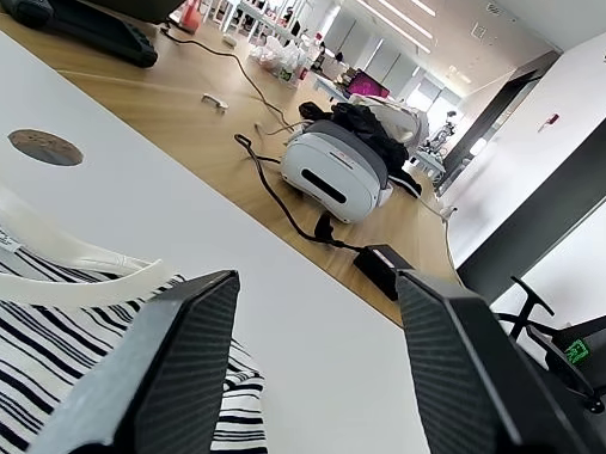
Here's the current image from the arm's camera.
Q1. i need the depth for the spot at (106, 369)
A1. Roughly 6.2 cm

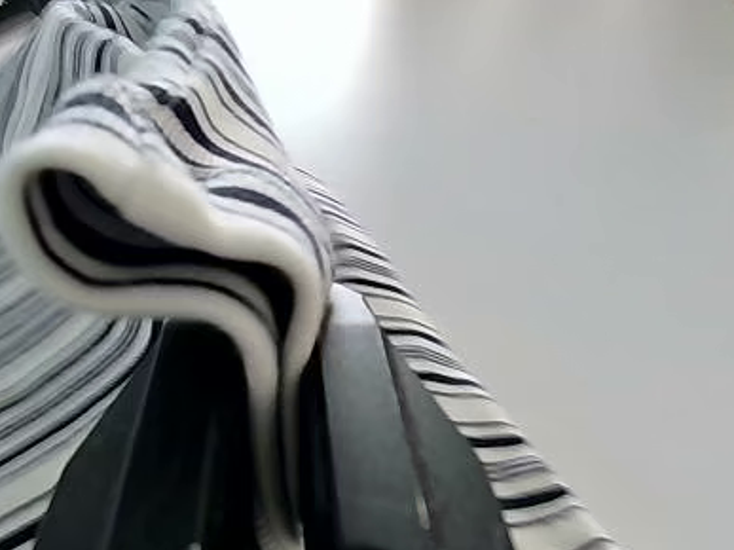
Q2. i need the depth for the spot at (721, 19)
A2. Roughly 46.3 cm

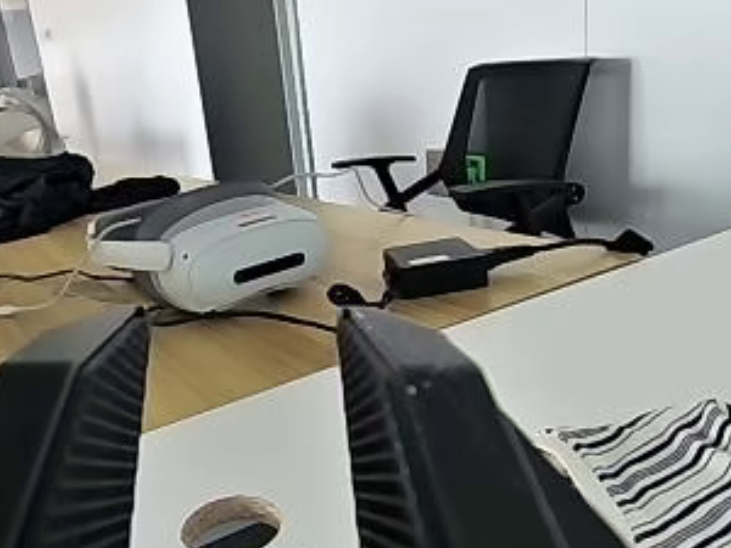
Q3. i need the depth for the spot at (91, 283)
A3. Roughly 77.5 cm

